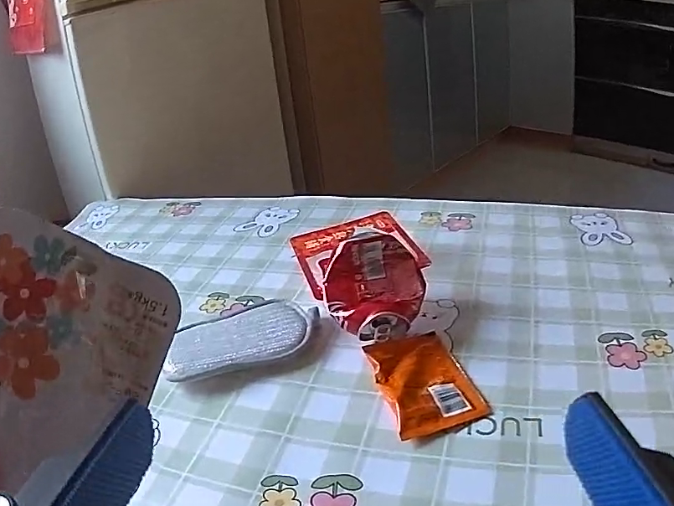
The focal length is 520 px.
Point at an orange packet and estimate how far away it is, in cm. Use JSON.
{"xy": [424, 384], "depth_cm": 43.5}
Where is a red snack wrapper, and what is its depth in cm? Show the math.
Location: (372, 277)
Edges: (366, 235), (381, 340)
Size in pixels = √((381 - 366)² + (340 - 235)²) = 106 px
Real size ≈ 10.4 cm
Depth = focal length × real size / size in pixels = 520 × 10.4 / 106 = 51.0 cm
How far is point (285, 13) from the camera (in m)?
1.12
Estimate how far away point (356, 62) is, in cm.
128.9
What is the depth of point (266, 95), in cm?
116.0
